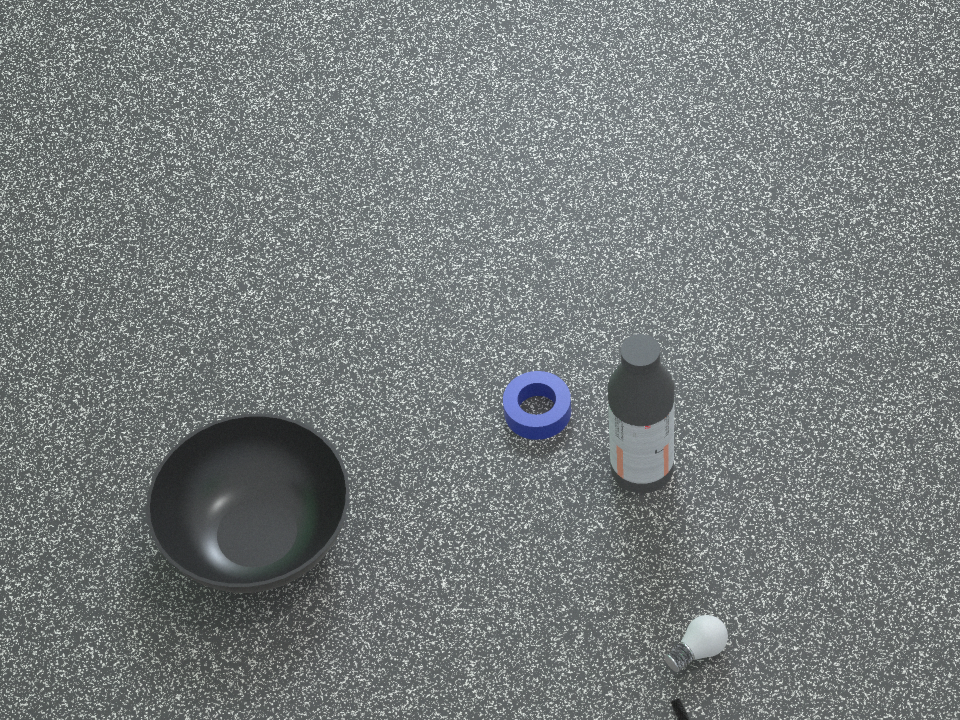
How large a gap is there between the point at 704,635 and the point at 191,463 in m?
0.44

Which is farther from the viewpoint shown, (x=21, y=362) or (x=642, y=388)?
(x=21, y=362)

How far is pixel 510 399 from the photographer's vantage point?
78.84 inches

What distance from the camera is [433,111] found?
2.22 m

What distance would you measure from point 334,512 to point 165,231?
358mm

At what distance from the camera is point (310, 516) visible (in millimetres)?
1963

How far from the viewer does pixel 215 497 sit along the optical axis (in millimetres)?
1977

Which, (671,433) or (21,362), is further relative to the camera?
(21,362)

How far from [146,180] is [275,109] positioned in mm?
138

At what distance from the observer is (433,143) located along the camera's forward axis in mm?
2194

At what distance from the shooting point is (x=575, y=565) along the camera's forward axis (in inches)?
75.94

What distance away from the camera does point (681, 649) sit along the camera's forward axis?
1.85m

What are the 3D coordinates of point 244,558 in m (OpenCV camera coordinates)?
(-0.189, 0.160, 1.947)

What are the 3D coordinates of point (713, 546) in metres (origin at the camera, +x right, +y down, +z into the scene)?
(0.186, 0.149, 1.931)

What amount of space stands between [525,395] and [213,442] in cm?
26.2

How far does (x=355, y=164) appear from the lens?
7.169 feet

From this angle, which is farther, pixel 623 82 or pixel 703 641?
pixel 623 82

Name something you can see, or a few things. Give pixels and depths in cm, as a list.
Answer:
- bottle (641, 417): 187.4 cm
- bowl (248, 502): 197.8 cm
